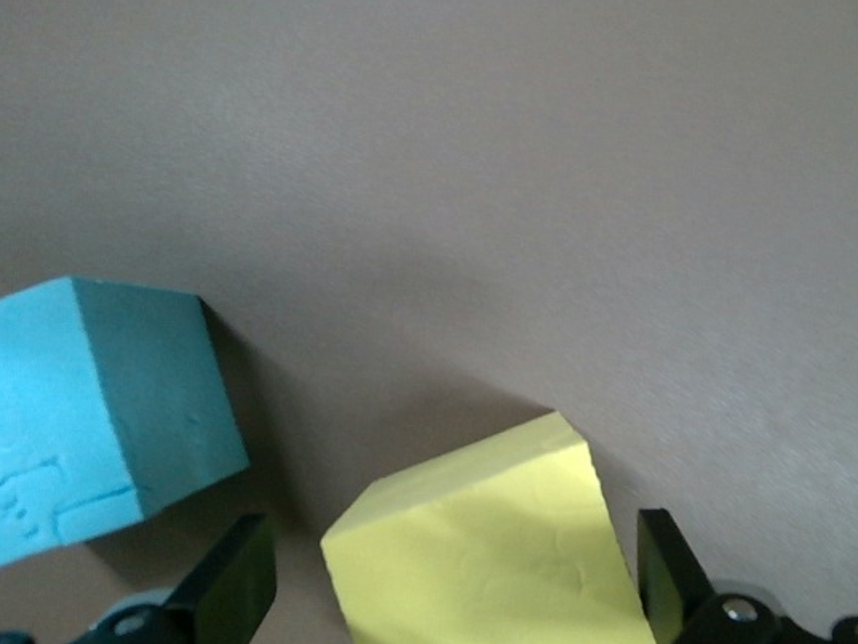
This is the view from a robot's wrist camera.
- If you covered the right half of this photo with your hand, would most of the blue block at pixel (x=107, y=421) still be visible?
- yes
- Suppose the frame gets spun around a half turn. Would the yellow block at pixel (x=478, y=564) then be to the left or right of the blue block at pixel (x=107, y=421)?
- left
